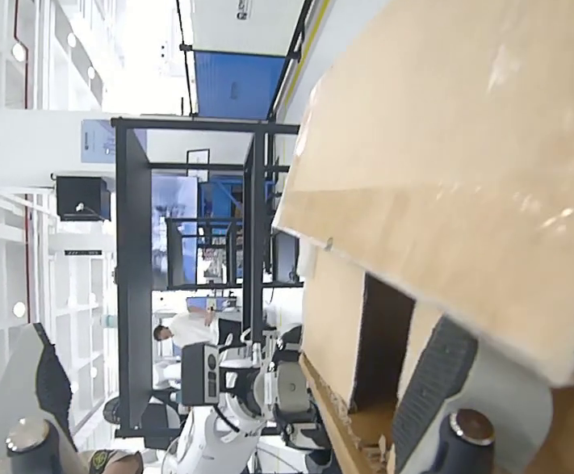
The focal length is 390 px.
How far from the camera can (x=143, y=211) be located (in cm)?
112.2

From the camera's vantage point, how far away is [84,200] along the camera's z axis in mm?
3738

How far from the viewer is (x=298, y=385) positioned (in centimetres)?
40.3

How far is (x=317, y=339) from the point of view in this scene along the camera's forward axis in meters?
0.339

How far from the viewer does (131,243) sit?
983 mm

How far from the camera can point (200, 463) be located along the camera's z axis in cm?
51.4

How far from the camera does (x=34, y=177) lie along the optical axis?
3.812 m

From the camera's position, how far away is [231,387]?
0.437m

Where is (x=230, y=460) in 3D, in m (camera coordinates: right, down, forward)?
(-0.082, 0.321, 0.520)

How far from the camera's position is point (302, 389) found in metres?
0.402
